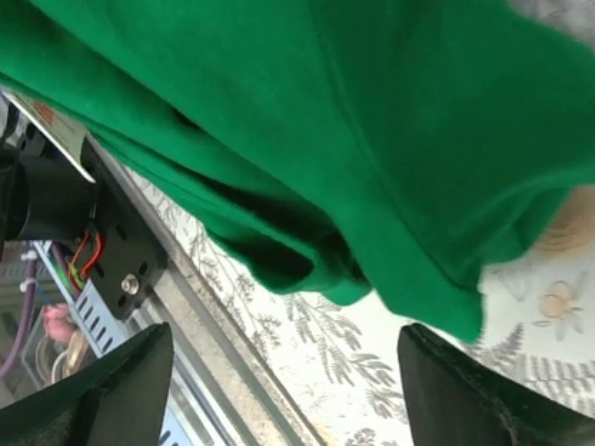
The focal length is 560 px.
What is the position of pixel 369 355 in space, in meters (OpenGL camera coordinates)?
(0.040, -0.074, -0.308)

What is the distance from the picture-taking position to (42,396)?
0.093 metres

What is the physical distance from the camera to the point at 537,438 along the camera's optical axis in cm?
7.3

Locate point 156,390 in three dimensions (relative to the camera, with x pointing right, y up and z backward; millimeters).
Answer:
(-34, -40, -130)

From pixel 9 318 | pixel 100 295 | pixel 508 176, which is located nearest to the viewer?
pixel 508 176

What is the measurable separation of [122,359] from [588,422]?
0.086 metres

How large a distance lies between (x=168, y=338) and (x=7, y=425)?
0.064m

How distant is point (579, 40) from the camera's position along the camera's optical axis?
25.3 centimetres

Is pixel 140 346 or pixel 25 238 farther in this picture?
pixel 25 238

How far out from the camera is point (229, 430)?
1.197 feet

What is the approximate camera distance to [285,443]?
1.112ft

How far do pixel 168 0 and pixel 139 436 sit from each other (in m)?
0.094

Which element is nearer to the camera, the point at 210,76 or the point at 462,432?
the point at 462,432

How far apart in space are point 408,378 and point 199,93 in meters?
0.089

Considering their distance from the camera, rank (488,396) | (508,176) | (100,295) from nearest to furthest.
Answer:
(488,396), (508,176), (100,295)

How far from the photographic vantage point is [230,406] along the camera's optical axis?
1.200 ft

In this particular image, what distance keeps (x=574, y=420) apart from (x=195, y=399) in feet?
1.087

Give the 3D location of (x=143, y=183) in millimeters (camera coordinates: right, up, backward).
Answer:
(-113, 29, -412)

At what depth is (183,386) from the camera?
38.7 cm

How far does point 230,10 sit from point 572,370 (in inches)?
8.59

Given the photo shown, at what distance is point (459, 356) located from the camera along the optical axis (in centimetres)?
11.7

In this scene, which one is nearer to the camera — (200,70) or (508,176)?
(200,70)

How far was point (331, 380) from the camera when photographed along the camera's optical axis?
0.321 metres
